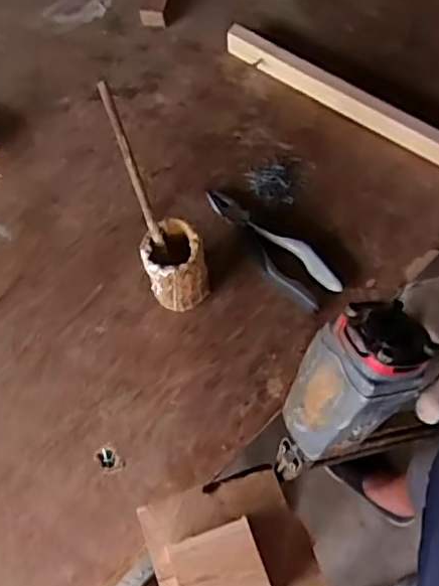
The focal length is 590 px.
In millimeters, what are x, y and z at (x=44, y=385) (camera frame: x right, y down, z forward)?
(-193, 104, 638)

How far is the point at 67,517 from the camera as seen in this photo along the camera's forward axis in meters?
0.578

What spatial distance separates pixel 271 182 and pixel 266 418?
29.1 centimetres

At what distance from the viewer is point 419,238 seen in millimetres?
686

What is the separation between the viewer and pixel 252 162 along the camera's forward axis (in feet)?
2.457

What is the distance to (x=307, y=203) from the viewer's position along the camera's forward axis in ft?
2.359

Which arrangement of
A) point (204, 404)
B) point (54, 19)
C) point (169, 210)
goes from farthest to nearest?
point (54, 19)
point (169, 210)
point (204, 404)

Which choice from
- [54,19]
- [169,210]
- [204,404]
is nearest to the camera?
[204,404]

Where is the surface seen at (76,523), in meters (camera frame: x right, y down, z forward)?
(-0.147, 0.237, 0.575)

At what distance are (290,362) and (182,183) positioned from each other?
0.261 metres

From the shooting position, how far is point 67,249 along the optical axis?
27.79 inches

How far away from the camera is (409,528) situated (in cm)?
118.4

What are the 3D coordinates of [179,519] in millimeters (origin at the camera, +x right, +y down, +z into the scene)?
(-30, 169, 418)

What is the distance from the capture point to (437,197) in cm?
71.7

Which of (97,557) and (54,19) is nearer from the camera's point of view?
(97,557)

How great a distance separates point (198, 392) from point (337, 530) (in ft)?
2.414

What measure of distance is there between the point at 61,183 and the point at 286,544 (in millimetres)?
520

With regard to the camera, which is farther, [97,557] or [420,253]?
[420,253]

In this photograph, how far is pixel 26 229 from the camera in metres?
0.699

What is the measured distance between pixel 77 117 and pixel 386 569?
1.032 meters

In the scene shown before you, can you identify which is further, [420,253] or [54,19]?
[54,19]

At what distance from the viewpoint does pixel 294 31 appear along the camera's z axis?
0.809m

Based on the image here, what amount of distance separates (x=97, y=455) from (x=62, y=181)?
345mm
